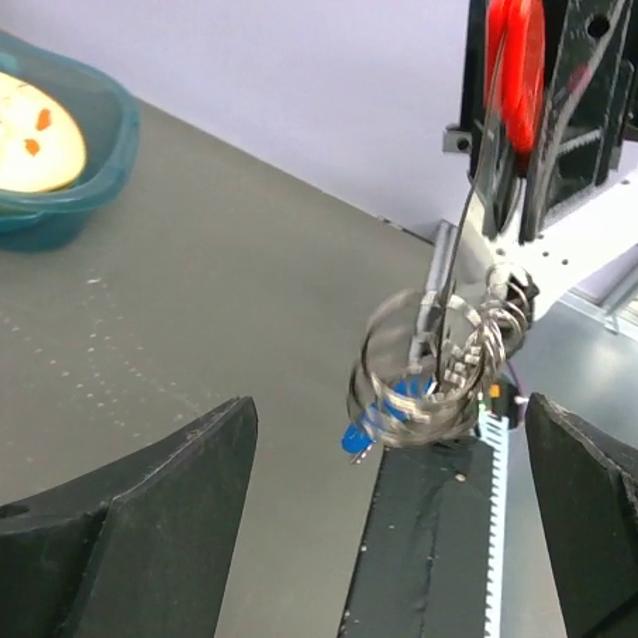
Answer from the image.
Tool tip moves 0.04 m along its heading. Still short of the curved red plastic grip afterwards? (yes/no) Yes
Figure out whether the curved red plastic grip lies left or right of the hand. Right
